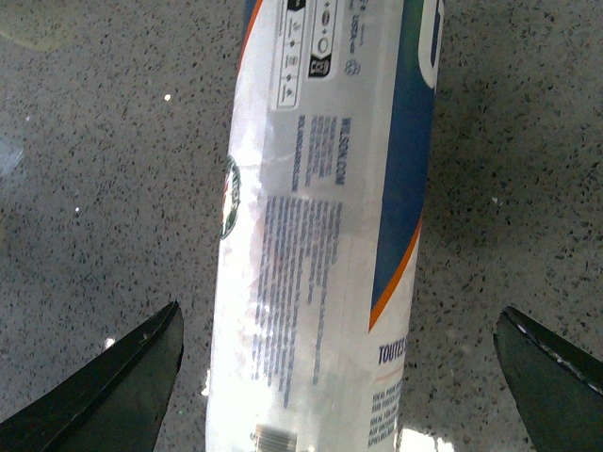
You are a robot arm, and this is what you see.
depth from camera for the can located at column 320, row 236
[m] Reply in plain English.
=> The estimated depth of the can located at column 320, row 236 from the camera is 0.112 metres.
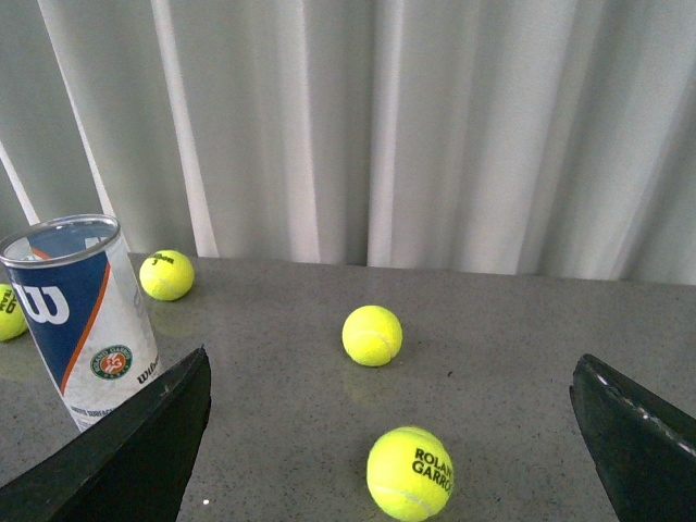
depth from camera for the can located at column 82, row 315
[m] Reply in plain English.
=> The estimated depth of the can located at column 82, row 315 from the camera is 0.289 metres.
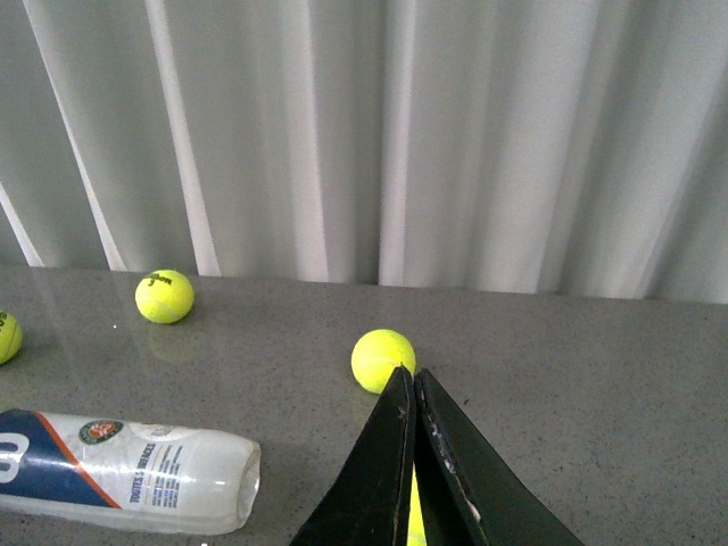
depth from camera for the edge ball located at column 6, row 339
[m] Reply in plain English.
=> The estimated depth of the edge ball located at column 6, row 339 from the camera is 0.506 metres.
